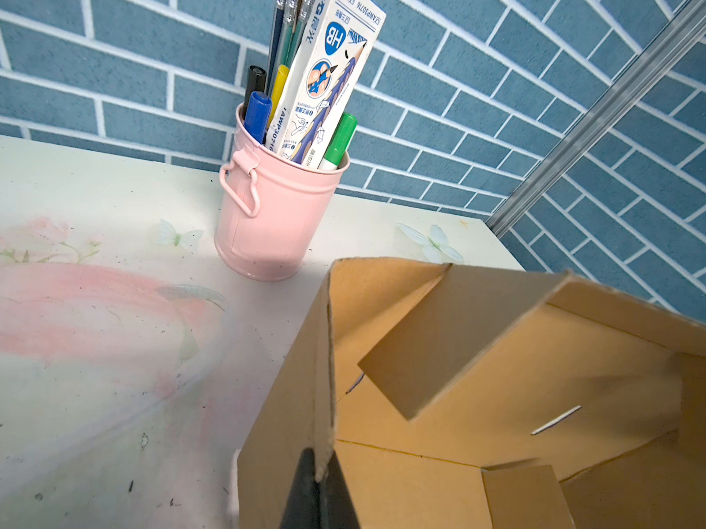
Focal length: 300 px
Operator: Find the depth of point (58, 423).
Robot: 14.2 cm
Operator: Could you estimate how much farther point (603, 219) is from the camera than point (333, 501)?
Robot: 52.7 cm
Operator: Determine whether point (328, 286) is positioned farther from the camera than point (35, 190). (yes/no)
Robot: No
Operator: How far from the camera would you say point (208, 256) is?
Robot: 27.2 cm
